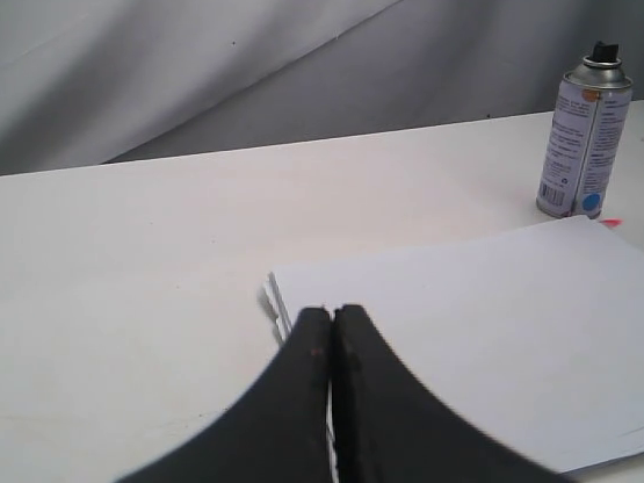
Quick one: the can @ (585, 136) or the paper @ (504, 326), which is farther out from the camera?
The can
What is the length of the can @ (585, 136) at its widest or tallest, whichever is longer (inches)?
Approx. 6.4 inches
